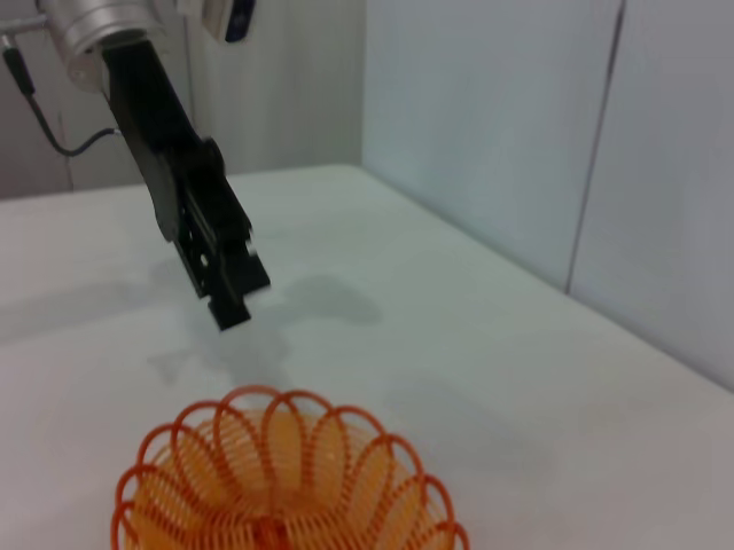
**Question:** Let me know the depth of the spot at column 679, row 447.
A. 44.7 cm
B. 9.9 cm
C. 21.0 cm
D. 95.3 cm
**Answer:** A.

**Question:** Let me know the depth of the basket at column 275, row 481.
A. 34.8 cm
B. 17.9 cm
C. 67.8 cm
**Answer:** A.

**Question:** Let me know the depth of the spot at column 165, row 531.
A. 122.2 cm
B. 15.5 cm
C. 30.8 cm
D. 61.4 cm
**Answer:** C.

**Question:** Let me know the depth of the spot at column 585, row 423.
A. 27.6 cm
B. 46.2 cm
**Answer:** B.

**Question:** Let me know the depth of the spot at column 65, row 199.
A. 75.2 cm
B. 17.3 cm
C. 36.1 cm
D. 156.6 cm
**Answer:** A.

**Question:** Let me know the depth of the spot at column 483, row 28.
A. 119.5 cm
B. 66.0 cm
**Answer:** B.

